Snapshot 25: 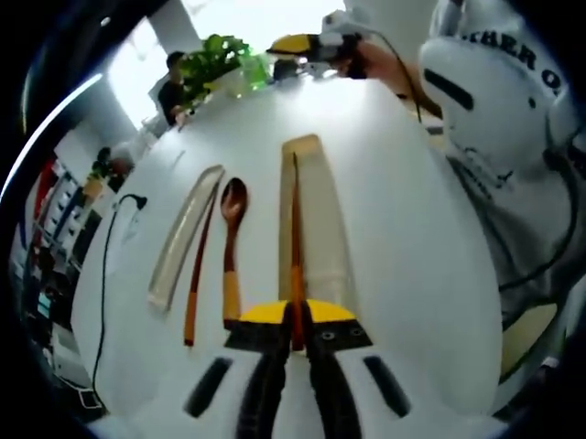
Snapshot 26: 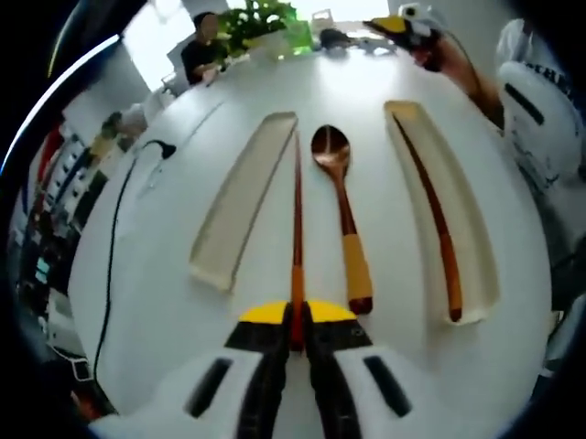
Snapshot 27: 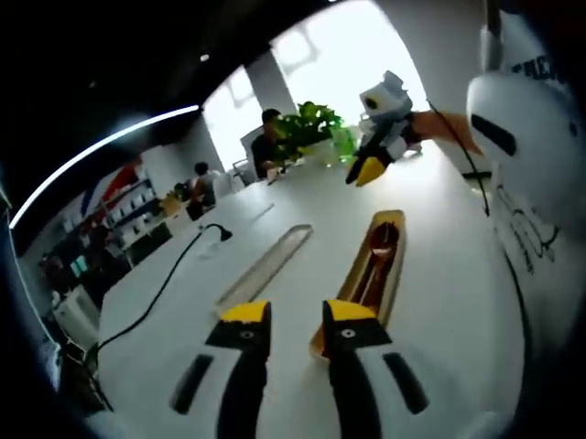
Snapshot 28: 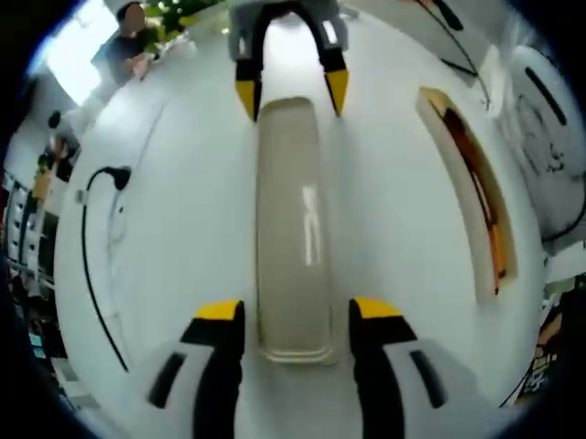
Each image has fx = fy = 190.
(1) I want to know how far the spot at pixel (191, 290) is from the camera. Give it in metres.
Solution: 0.134 m.
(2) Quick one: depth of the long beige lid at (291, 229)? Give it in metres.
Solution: 0.141 m.
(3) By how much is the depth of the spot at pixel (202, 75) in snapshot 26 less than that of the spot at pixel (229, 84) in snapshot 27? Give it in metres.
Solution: 1.933 m.
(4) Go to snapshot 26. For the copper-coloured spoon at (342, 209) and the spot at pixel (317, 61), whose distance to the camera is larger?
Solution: The spot at pixel (317, 61).
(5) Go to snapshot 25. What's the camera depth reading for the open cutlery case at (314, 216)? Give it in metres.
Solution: 0.185 m.
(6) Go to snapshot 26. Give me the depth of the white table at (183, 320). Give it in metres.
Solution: 0.134 m.
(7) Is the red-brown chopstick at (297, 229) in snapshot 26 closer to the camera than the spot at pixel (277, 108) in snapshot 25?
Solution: Yes.
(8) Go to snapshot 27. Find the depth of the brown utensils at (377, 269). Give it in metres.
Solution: 0.207 m.
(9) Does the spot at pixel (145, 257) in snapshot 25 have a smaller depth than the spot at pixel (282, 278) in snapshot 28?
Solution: No.
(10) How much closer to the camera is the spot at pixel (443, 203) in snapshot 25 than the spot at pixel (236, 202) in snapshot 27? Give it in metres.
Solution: 0.842 m.
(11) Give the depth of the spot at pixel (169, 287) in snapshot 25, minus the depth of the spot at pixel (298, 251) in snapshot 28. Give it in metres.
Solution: 0.051 m.
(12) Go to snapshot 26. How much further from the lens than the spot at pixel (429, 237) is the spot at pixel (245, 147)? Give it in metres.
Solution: 0.113 m.
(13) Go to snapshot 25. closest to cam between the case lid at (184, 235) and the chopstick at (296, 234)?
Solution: The chopstick.
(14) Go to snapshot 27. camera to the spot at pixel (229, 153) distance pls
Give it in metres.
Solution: 3.843 m.
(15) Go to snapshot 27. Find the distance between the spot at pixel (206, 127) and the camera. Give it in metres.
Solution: 3.784 m.
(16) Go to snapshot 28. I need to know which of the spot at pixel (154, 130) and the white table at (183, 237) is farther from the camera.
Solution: The spot at pixel (154, 130).
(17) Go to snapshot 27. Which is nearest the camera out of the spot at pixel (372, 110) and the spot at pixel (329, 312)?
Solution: The spot at pixel (329, 312).
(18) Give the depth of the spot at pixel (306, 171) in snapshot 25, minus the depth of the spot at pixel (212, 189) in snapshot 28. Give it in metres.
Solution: 0.069 m.
